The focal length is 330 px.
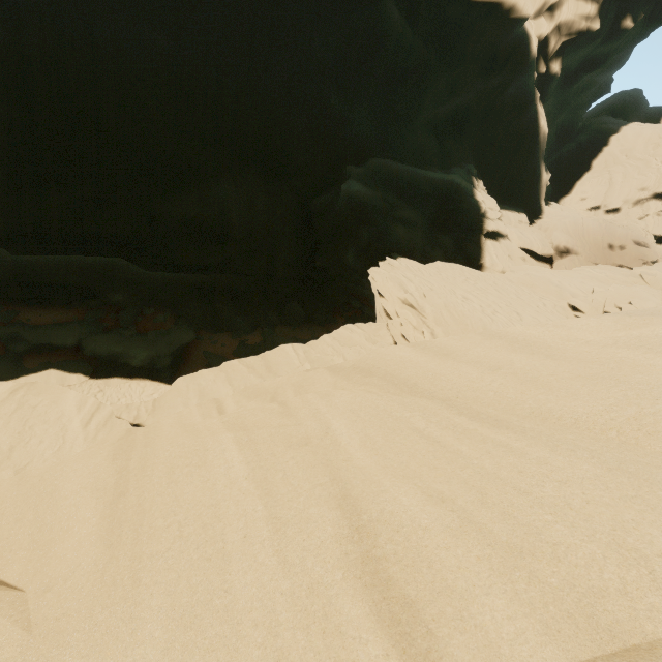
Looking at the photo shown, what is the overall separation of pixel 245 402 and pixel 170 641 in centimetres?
358

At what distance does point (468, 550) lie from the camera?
1.78 metres

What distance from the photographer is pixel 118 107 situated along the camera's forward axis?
16.3 metres

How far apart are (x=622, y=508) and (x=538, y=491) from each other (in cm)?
38

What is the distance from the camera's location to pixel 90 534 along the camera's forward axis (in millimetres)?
3121

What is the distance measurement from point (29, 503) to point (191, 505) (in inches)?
126

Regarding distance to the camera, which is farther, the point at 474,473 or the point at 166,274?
the point at 166,274

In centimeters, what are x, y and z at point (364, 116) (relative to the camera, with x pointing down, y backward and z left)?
(-1573, -2427, -246)

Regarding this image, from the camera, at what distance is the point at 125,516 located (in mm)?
3035

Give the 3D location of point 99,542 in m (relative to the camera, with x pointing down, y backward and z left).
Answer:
(1.89, -2.95, 2.06)

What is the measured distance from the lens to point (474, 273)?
19.6 meters

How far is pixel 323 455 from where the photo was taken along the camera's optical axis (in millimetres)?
2764

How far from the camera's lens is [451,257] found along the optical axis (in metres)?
26.2

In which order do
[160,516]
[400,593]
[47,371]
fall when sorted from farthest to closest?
[47,371] > [160,516] > [400,593]

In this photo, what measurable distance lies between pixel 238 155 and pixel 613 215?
144ft

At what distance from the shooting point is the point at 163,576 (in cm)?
233

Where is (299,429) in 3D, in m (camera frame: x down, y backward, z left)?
(0.93, -3.12, 0.30)

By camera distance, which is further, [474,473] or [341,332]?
[341,332]

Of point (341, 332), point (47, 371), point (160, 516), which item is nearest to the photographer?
point (160, 516)

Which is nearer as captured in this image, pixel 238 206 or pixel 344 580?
pixel 344 580

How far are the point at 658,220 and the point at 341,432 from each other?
5371 centimetres

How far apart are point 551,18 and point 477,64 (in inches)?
434

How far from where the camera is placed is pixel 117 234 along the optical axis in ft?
55.9
